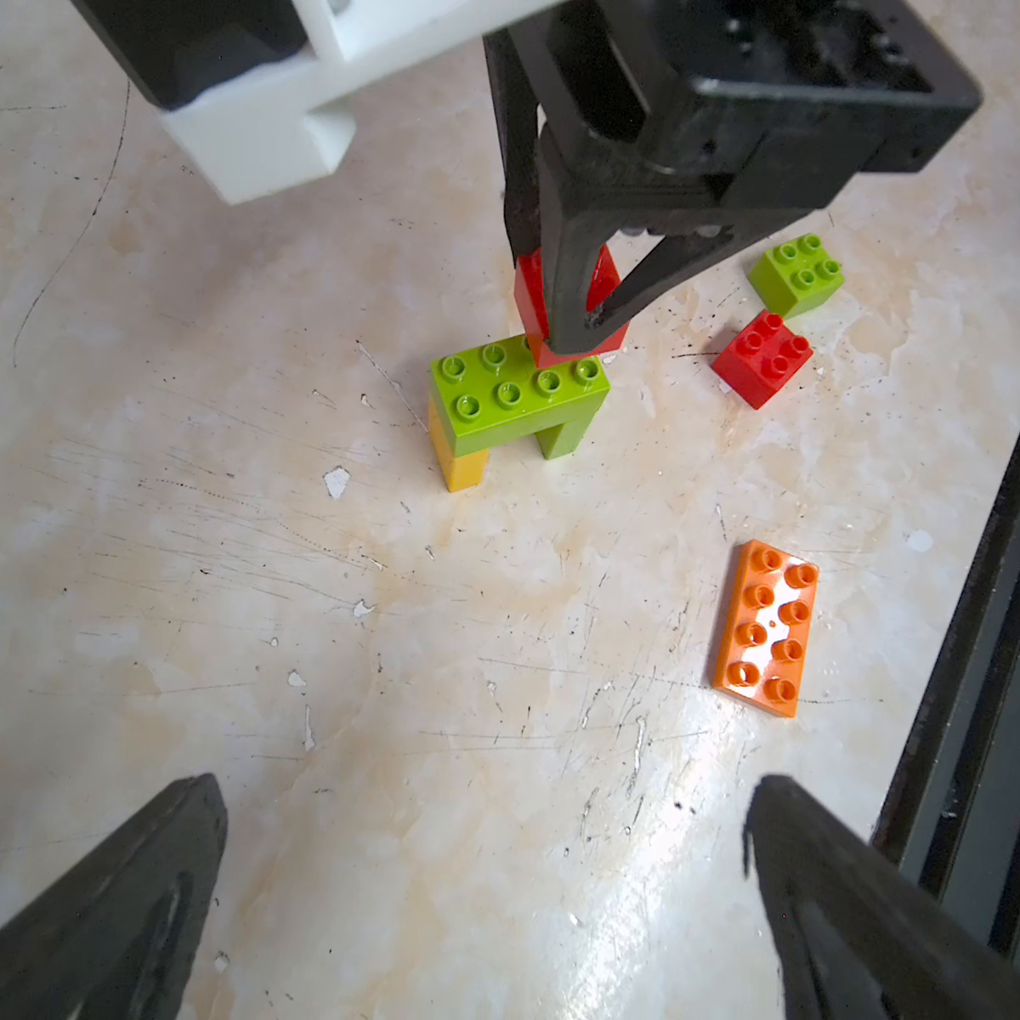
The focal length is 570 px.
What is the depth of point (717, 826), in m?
0.223
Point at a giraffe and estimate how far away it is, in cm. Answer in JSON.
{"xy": [512, 401], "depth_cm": 21.0}
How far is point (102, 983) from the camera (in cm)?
7.3
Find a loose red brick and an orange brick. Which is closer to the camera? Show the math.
Loose red brick: pixel (764, 356), depth ≈ 27.5 cm
Orange brick: pixel (767, 638), depth ≈ 23.5 cm
Depths: 23.5 < 27.5
Answer: orange brick
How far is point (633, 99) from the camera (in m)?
0.108
